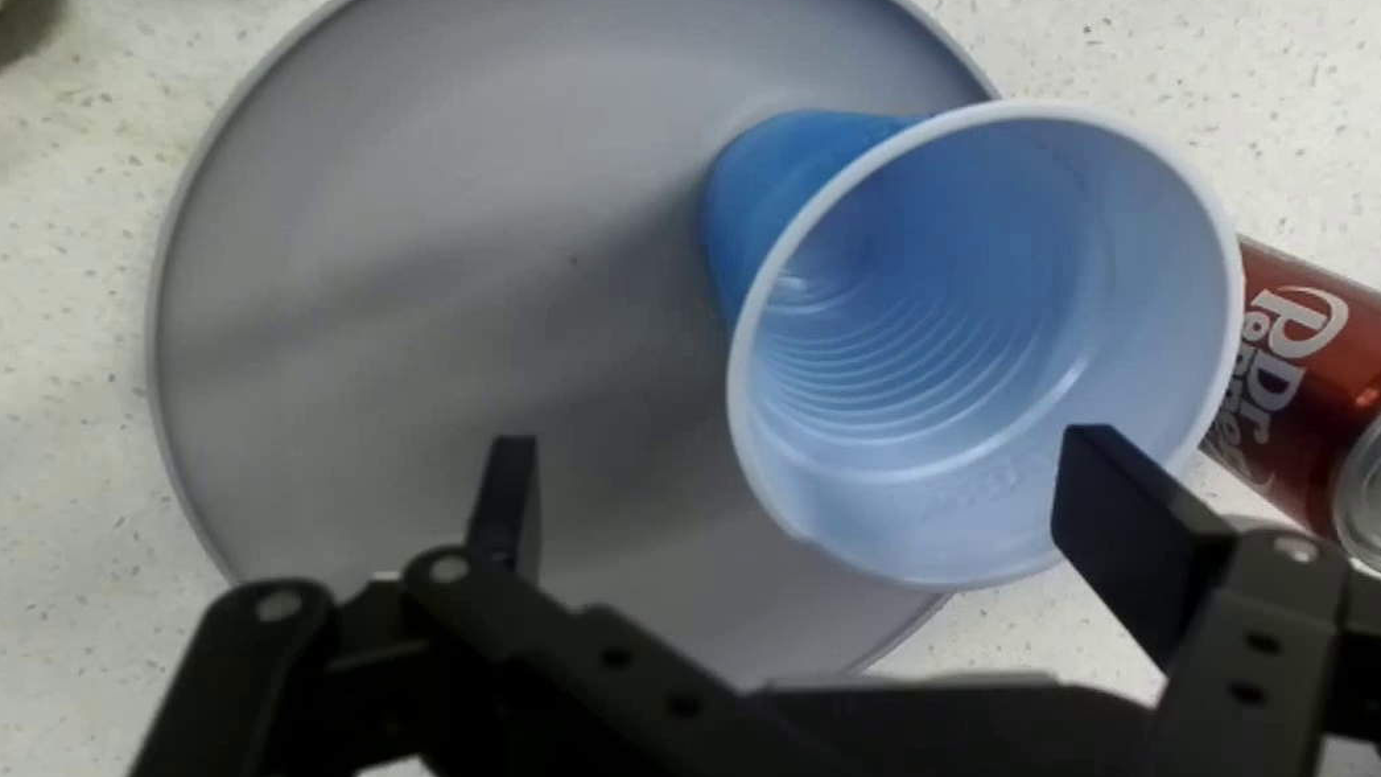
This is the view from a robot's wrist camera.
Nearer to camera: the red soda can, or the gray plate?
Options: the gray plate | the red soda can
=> the red soda can
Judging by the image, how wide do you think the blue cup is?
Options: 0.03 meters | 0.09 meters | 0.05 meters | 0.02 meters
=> 0.09 meters
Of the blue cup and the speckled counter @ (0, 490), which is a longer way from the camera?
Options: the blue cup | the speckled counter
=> the speckled counter
